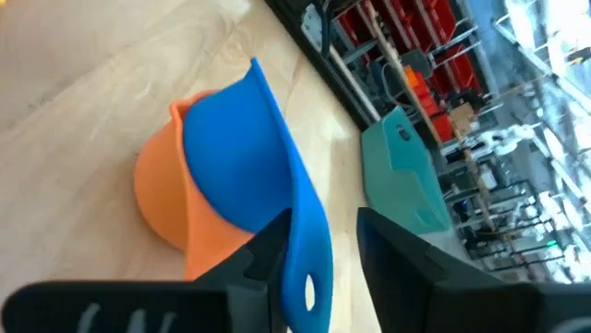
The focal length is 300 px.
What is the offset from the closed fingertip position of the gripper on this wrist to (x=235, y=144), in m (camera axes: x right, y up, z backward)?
(-0.033, 0.027, -0.003)

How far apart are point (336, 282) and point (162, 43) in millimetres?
248

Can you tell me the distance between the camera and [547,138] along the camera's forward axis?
12.571 ft

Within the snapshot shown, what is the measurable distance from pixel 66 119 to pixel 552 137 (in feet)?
16.42

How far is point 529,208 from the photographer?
13.212ft

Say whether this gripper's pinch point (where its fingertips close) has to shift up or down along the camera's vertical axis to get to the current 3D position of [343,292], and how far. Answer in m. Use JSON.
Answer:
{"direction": "down", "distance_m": 0.099}

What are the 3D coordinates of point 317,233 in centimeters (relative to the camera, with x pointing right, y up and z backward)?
(0.7, -2.1, -9.7)

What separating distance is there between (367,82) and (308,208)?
3.63 metres

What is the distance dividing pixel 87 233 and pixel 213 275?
103mm

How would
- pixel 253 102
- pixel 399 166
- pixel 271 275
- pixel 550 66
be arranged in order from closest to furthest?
pixel 271 275 < pixel 253 102 < pixel 399 166 < pixel 550 66

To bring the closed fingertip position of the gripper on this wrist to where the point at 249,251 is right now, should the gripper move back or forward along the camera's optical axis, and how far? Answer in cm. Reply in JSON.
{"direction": "back", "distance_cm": 3.8}

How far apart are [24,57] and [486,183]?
384.0 cm

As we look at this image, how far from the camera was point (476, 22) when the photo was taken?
3.71 meters

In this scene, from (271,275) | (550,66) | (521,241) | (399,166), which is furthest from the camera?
(521,241)

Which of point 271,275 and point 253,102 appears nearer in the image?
point 271,275

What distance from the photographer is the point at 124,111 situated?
0.17 meters

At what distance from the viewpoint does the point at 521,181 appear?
3996 millimetres

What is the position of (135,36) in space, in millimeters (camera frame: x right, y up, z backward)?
(-108, 88, -198)

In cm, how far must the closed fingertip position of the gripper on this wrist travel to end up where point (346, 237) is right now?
23.7

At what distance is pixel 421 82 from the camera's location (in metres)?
3.02

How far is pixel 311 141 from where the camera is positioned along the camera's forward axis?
14.12 inches

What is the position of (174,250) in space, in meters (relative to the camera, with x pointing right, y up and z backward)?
(-0.066, -0.044, -0.161)

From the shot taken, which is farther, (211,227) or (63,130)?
(63,130)

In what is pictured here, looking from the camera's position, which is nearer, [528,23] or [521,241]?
[528,23]

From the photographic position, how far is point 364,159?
18.73 inches

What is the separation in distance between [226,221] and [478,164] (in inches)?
143.33

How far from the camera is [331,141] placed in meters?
0.41
